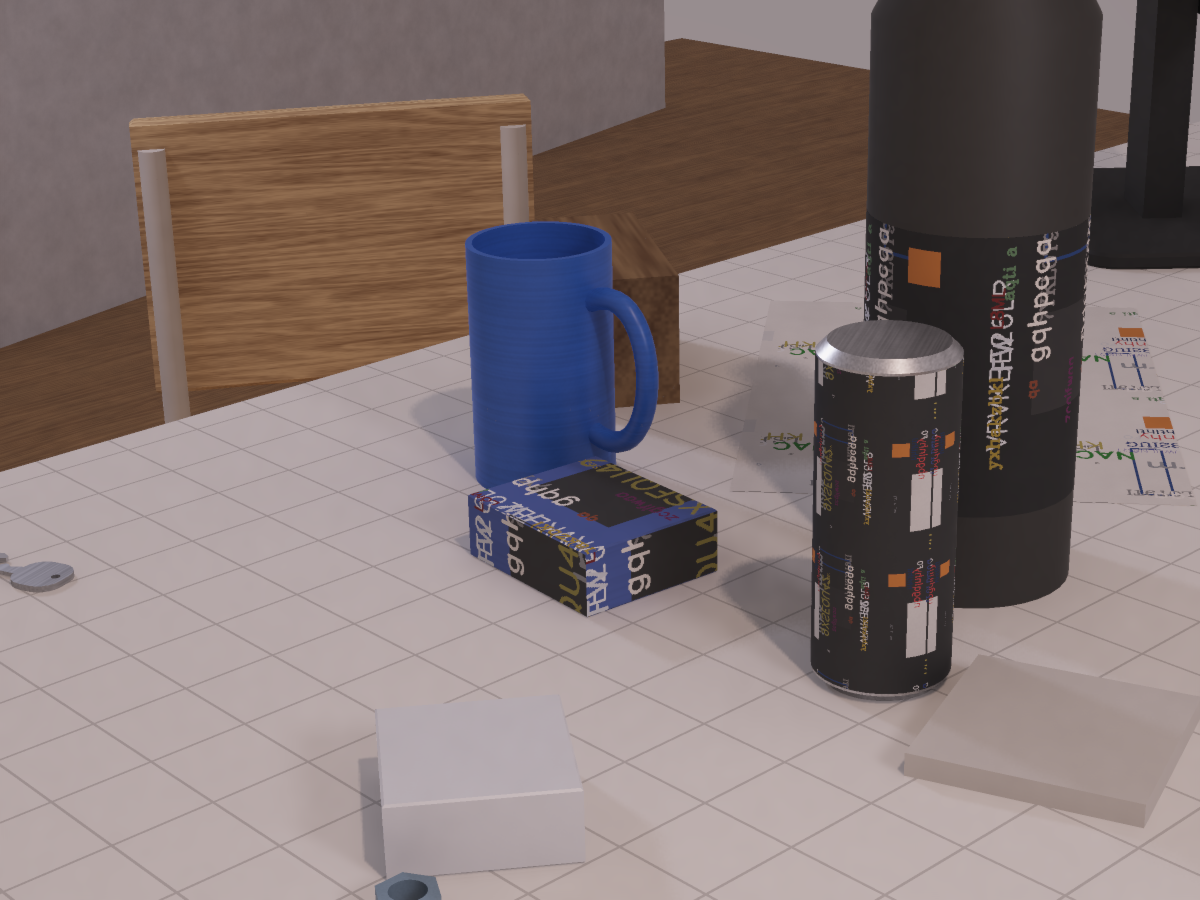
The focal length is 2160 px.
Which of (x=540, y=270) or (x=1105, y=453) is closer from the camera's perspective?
(x=540, y=270)

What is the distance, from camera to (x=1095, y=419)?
107.5 cm

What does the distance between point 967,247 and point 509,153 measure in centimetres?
152.2

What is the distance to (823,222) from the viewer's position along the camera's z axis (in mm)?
5019

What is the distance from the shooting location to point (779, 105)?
244.80 inches

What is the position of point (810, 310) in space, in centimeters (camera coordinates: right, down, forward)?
(12.2, -8.1, 125.2)

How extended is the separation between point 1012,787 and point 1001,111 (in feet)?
0.82

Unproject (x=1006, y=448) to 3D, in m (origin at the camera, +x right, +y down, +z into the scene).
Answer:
(0.160, -0.001, 0.851)

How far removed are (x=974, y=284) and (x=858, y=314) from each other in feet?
1.37

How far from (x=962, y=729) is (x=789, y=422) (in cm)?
33.8

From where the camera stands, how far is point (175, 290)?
7.504 feet

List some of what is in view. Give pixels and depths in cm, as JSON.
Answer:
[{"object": "box", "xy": [593, 534], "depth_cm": 88.1}, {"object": "tile", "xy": [1056, 739], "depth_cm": 75.4}]

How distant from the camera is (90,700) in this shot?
0.82 meters

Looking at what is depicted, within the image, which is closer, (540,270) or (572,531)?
(572,531)

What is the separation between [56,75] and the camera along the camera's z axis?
426.8 centimetres

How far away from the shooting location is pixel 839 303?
126.4 cm

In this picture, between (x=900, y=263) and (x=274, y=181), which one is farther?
(x=274, y=181)

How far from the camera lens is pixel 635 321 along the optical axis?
0.95 meters
